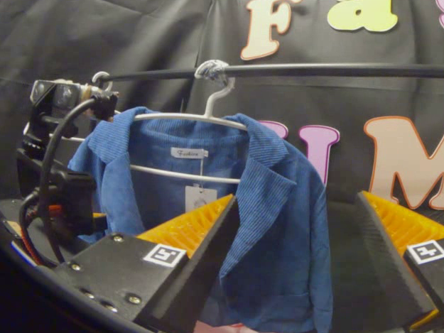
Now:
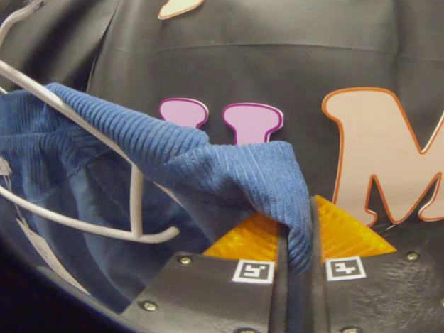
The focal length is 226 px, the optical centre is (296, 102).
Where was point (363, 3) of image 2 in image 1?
[393, 52]
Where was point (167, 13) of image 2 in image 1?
[248, 56]
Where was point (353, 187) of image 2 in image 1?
[383, 180]
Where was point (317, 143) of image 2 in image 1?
[360, 152]
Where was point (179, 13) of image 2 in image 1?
[258, 56]
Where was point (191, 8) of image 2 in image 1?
[268, 54]
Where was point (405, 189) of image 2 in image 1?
[419, 183]
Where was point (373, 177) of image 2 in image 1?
[396, 173]
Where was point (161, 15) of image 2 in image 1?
[243, 56]
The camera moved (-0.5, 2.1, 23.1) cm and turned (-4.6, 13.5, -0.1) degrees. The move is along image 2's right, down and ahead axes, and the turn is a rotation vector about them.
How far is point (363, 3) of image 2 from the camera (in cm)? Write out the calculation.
Same point in image 1: (393, 52)
Lens distortion: too large to triangulate
Depth by eye ~ 44.2 cm
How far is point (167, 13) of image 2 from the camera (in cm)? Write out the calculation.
Same point in image 1: (248, 56)
Lens distortion: too large to triangulate
Depth by eye ~ 53.1 cm
